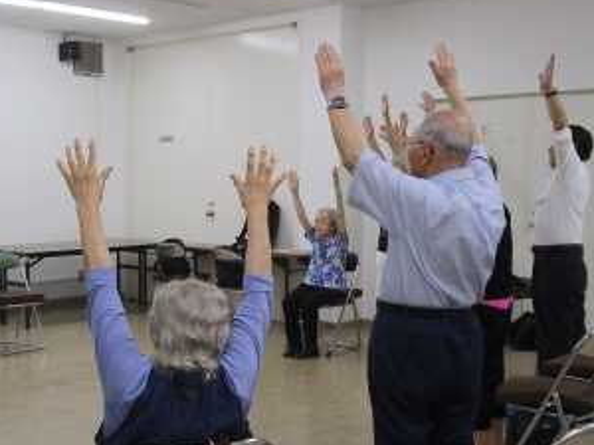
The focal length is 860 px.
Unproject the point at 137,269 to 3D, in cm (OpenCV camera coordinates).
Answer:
(-182, 54, 972)

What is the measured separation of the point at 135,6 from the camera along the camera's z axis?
819 centimetres

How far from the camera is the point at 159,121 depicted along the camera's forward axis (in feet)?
32.4

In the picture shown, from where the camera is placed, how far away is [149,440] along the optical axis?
200 cm

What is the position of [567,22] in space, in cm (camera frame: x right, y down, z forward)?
(216, -162, 729)

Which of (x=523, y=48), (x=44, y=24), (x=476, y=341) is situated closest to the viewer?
(x=476, y=341)

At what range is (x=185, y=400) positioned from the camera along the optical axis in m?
2.02

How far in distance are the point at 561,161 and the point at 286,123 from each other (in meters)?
4.41

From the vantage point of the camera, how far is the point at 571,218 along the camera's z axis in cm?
469

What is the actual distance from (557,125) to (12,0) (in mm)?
5237

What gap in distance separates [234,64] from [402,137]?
5.97 meters

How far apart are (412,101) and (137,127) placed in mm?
3545

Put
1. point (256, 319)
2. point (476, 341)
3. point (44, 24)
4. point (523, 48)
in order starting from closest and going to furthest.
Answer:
point (256, 319)
point (476, 341)
point (523, 48)
point (44, 24)

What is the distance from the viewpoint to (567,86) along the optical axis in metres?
7.30

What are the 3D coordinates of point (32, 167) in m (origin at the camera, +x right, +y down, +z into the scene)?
(-2.91, -0.61, 9.27)

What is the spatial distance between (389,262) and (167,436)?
105cm

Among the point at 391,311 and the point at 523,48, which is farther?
the point at 523,48

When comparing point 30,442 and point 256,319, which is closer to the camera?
point 256,319

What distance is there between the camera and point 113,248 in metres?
8.79

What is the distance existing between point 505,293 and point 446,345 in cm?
149

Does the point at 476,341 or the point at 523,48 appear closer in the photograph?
the point at 476,341

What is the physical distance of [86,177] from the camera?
81.4 inches

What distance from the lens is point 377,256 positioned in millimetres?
8240
